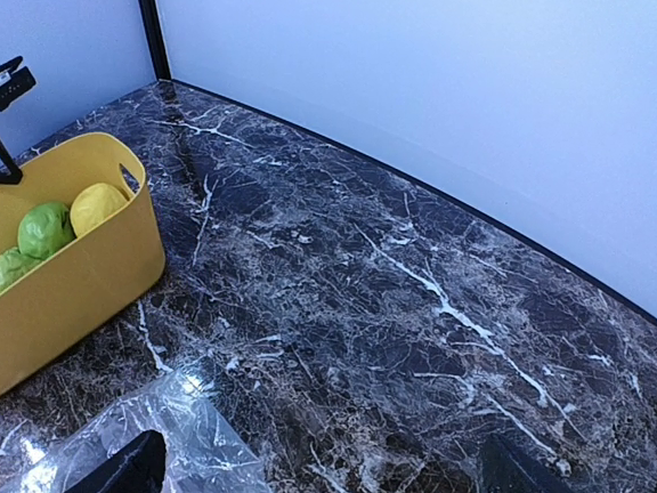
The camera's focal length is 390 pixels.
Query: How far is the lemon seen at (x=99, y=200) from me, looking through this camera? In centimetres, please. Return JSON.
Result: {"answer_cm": 37.6}
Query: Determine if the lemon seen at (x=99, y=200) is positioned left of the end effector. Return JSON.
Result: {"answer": true}
